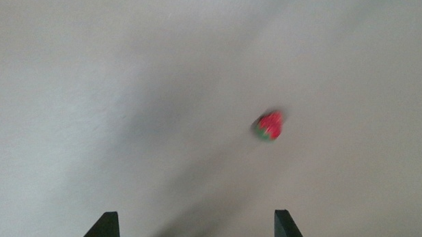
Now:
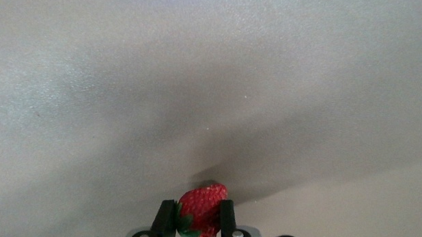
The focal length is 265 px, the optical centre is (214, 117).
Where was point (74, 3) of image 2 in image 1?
[186, 59]
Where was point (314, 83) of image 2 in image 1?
[309, 49]
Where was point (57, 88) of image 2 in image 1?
[189, 100]
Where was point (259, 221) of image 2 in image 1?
[307, 128]
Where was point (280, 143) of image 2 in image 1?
[303, 84]
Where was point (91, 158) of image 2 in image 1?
[214, 127]
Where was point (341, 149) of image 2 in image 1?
[335, 76]
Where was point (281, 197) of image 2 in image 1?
[314, 111]
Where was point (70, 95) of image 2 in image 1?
[196, 101]
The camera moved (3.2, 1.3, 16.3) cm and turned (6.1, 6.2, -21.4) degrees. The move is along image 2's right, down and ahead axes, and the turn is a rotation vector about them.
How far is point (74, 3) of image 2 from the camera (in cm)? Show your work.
In image 1: (186, 59)
Lens distortion: small
Without the rotation = (186, 59) rotated by (-6.1, -6.2, 21.4) degrees = (176, 75)
Shift in x = 176 − 74 = 102 px
Pixels from centre = 176 − 214 = -38 px
Depth = (focal length × move right − pixels from centre × move ahead) / shift = (265 × 3.2 − (-38) × 16.3) / 102 = (848 − (-619.4)) / 102 = 1467.4 / 102 = 14.4 cm
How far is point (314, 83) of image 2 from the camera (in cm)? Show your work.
In image 1: (309, 49)
Lens distortion: small
Without the rotation = (309, 49) rotated by (-6.1, -6.2, 21.4) degrees = (289, 112)
Shift in y = 112 − 83 = 29 px
Pixels from centre = 112 − 117 = -5 px
Depth = (focal length × move down − pixels from centre × move ahead) / shift = (265 × 1.3 − (-5) × 16.3) / 29 = (344.5 − (-81.5)) / 29 = 426 / 29 = 14.7 cm
